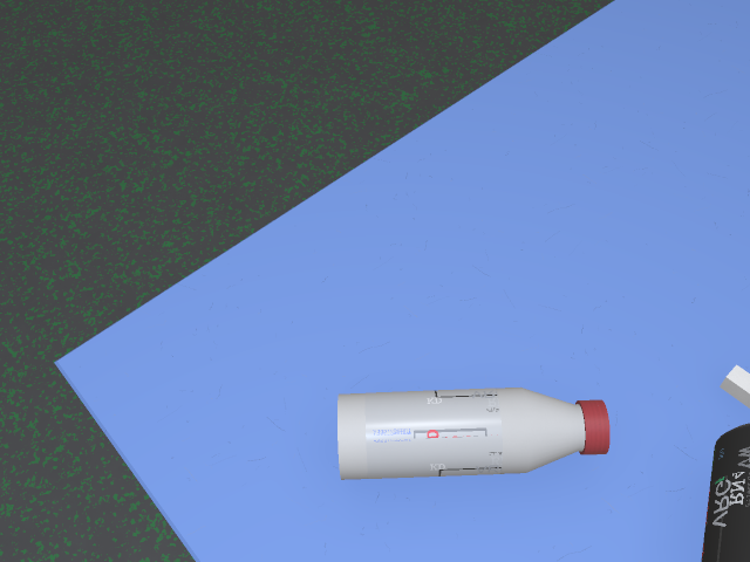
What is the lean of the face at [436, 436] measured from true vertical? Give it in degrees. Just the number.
62
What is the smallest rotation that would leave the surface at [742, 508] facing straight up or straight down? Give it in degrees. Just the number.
49
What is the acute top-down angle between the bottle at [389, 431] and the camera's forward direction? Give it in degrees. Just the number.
89
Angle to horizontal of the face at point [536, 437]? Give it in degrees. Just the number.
39
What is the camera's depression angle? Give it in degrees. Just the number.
56
